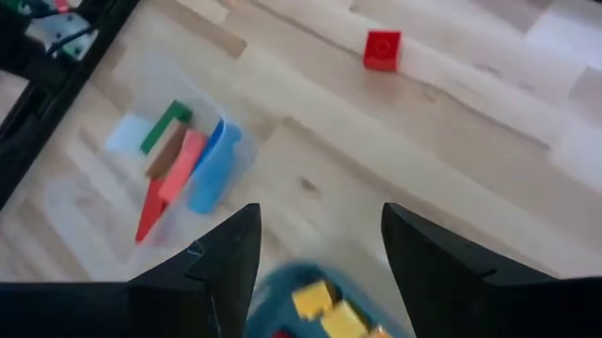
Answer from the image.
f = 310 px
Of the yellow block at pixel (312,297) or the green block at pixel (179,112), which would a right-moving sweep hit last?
the yellow block
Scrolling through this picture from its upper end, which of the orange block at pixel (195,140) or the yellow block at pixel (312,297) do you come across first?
the orange block
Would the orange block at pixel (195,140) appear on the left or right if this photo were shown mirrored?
right
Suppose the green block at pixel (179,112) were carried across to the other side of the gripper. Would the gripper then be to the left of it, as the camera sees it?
yes
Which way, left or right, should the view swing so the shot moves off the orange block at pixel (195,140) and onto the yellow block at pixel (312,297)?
right
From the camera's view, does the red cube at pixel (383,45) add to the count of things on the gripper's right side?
yes
